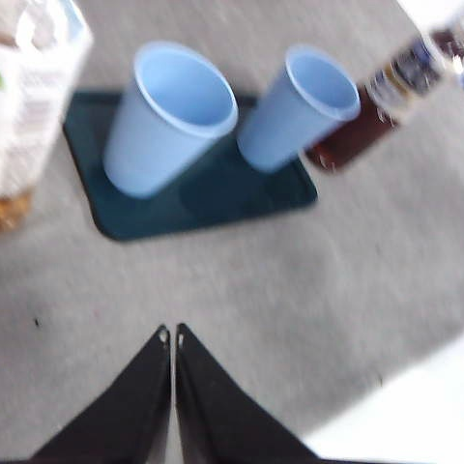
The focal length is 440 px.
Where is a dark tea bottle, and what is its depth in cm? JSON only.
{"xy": [438, 55], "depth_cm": 40.2}
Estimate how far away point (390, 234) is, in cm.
53.2
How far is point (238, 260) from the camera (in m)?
0.411
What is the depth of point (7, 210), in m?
0.294
